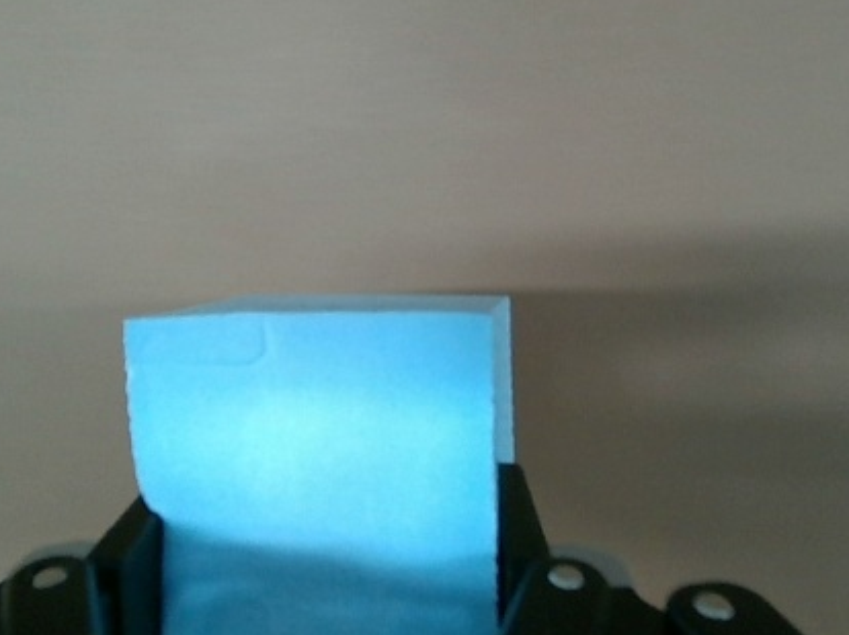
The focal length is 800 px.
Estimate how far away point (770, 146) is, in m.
0.236
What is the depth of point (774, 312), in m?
0.239
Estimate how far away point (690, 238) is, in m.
0.241
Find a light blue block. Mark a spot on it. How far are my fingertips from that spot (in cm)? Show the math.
Where the fingertips would meet: pixel (346, 500), depth ≈ 16.4 cm
Light blue block: pixel (322, 439), depth ≈ 12.7 cm
Ahead = object depth - fingertip depth = 12.7 - 16.4 = -3.7 cm
Right of the fingertips ≈ -0.1 cm
Down from the fingertips ≈ -2.3 cm
Straight-line distance = √(ahead² + right² + down²) = √((-3.7)² + (-0.1)² + (-2.3)²) = 4.4 cm
